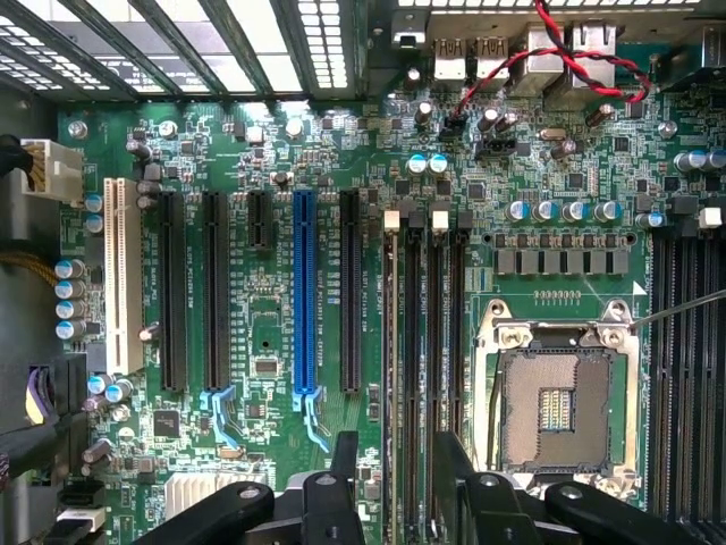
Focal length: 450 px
(1) I need to know: is the ram located at <389, 342> over 10 cm from the camera? Yes or no?
Solution: Yes.
(2) Find the real distance, not the image one, between the open CPU socket located at <556, 402> and the ram located at <389, 342>. Give it in cm. Leave out the unit.
Solution: 8.3
(3) From this vantage point, how far off is the open CPU socket located at <556, 402>? Give it in cm. Leave out the unit.
Solution: 20.7
(4) From where this photo was taken, how far away is the surface at <293, 256>? Give it in cm. Leave out the unit.
Solution: 20.7
(5) Work out how far the surface at <592, 237> is from the camera's viewpoint. Give it in cm. Leave out the unit.
Solution: 20.5
(6) From the camera, how far is the surface at <577, 192>? Give it in cm. Leave out the unit.
Solution: 20.5
